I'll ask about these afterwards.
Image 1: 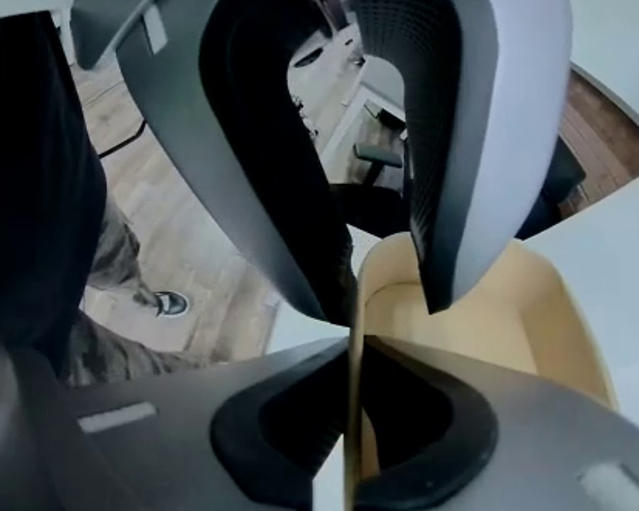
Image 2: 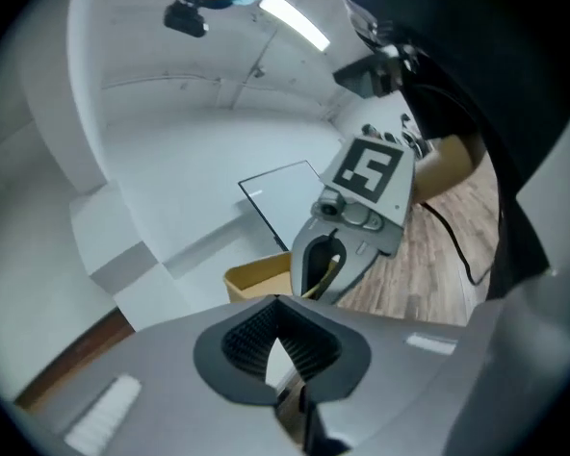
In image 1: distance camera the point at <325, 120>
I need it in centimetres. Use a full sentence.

The distance between the camera and the point at <325, 120> comes out to 165.0 centimetres.

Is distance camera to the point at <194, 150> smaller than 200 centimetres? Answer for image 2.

Yes.

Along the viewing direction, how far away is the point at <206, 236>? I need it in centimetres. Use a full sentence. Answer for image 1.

Along the camera's viewing axis, the point at <206, 236> is 107.1 centimetres out.

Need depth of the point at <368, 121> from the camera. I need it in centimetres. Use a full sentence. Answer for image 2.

From the look of it, the point at <368, 121> is 324.2 centimetres from the camera.

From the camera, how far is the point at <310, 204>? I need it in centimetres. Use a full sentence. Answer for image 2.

Relative to the camera, the point at <310, 204> sits at a depth of 158.1 centimetres.

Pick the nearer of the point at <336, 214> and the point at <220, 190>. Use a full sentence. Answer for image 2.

Of the point at <336, 214> and the point at <220, 190>, the lower depth value goes to the point at <336, 214>.

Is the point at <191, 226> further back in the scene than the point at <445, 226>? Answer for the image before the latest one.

Yes.

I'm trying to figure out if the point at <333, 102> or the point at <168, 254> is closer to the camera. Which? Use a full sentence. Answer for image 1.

Of the point at <333, 102> and the point at <168, 254>, the shallower in depth is the point at <168, 254>.

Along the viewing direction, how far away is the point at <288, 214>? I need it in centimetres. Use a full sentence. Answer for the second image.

The picture puts the point at <288, 214> at a depth of 134.3 centimetres.

